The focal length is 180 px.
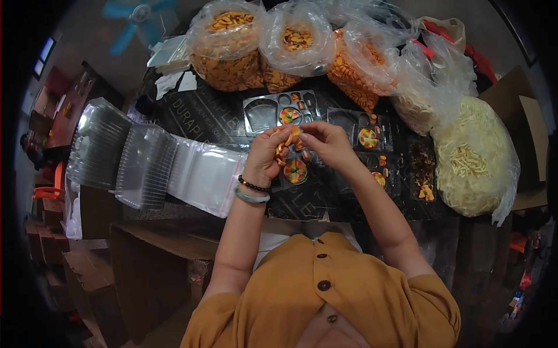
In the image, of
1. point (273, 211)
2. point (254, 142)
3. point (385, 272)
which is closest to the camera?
point (385, 272)

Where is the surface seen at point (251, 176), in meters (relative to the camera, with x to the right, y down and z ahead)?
(-0.064, 0.005, 0.310)

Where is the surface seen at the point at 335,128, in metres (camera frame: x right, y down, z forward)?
(0.083, -0.079, 0.297)

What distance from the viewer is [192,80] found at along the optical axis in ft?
1.563

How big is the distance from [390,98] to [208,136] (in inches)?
21.89

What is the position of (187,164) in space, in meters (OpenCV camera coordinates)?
(-0.266, -0.025, 0.420)

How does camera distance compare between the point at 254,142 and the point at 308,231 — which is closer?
the point at 254,142

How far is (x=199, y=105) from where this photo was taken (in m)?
0.464

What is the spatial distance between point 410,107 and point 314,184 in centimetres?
35.0

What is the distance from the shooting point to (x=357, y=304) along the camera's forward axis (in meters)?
0.175

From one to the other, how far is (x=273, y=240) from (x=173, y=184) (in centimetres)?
32.0

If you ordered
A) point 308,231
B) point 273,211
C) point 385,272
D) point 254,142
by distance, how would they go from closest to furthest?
1. point 385,272
2. point 254,142
3. point 273,211
4. point 308,231

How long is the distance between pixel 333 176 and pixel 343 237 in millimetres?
174

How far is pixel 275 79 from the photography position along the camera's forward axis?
0.438 meters

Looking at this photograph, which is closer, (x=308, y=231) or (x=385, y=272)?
(x=385, y=272)

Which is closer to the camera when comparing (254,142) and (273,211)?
(254,142)

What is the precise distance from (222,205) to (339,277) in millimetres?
302

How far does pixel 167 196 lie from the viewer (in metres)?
0.405

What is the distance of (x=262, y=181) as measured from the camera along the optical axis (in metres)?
0.319

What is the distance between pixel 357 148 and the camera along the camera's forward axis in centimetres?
44.5

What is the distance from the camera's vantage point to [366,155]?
443 millimetres

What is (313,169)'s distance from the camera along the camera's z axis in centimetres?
43.0

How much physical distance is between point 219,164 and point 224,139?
0.228ft
